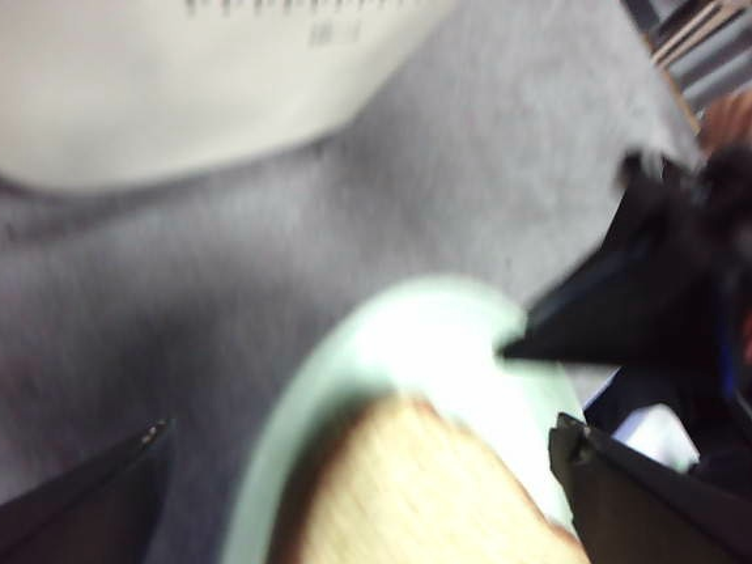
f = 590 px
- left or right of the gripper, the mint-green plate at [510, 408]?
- right
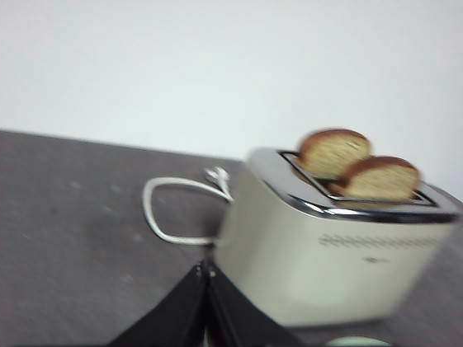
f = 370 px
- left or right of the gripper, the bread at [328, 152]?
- right
